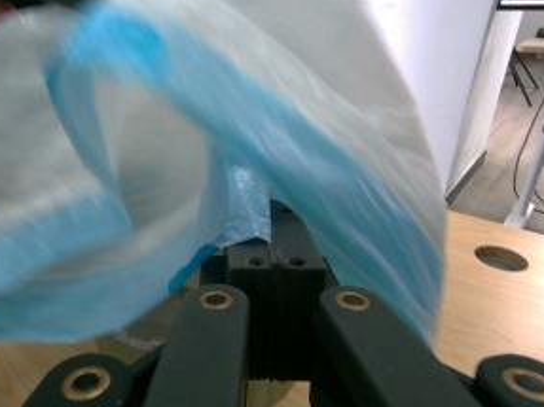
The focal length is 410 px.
Of pixel (x=520, y=203) and pixel (x=131, y=341), the more remote from the camera is pixel (x=520, y=203).
The image puts pixel (x=393, y=260) at a depth of 12.2 cm.
Pixel (x=520, y=328) is more remote from the camera than pixel (x=63, y=345) by 5.3 cm.
The 3D distance between pixel (x=520, y=328) and pixel (x=491, y=186) comes to 197.6 cm.
